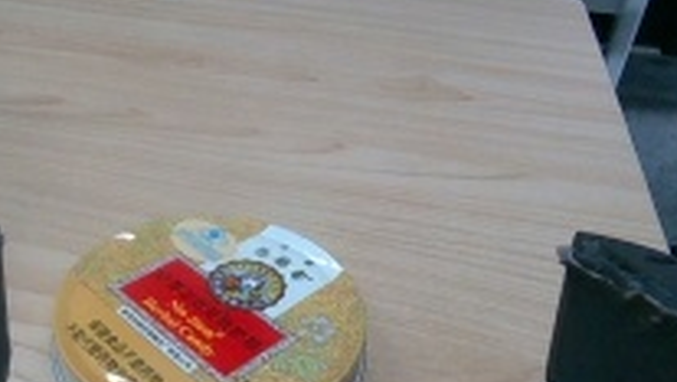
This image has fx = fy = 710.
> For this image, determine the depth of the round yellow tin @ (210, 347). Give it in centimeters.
14.6
